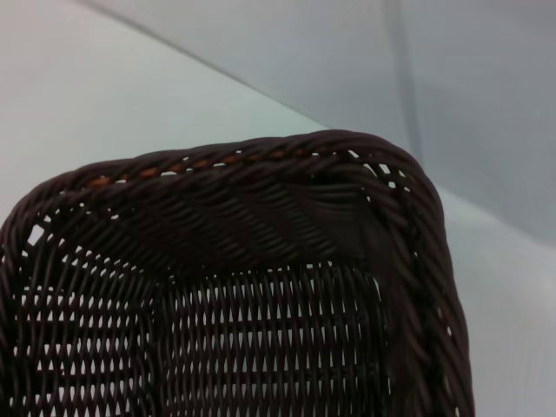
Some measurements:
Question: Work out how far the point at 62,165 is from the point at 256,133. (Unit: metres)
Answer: 0.195 m or so.

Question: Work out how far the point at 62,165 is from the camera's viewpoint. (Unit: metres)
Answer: Looks like 0.507 m.

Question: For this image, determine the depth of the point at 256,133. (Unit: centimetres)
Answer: Depth: 46.2 cm.

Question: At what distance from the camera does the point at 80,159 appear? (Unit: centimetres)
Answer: Close to 50.1 cm.

